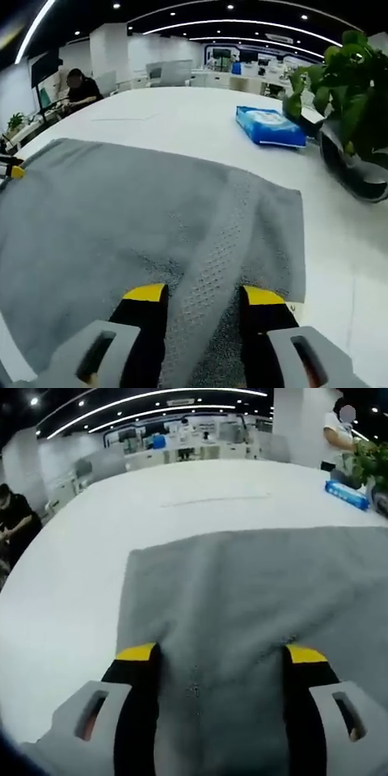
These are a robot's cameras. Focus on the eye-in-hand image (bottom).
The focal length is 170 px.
[request] which one is more distant the white counter seen at (74, 589) or pixel (229, 629)
[reply] white counter seen at (74, 589)
[request] What's the depth of pixel (295, 449) in this frame? (Unit: millimetres) Just the number.
[reply] 1951
[request] Next: pixel (200, 435) or pixel (343, 627), which is closer to the camera?
[reply] pixel (343, 627)
